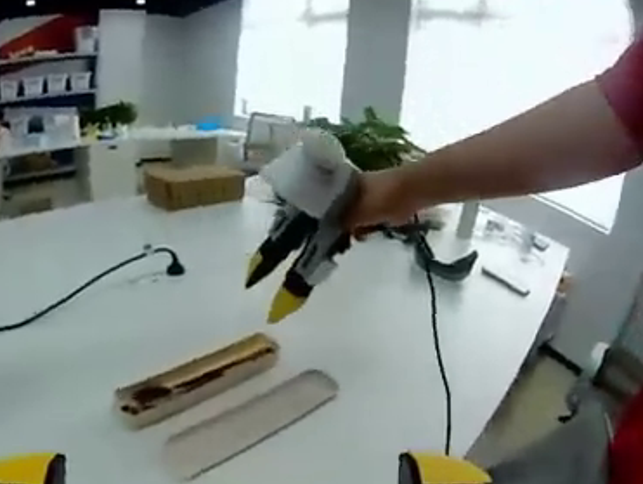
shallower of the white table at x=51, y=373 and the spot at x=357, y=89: The white table at x=51, y=373.
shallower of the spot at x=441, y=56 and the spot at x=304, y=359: The spot at x=304, y=359.
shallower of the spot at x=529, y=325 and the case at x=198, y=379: The case at x=198, y=379.
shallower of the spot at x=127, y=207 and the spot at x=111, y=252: The spot at x=111, y=252.
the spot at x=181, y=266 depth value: 68.5 cm.
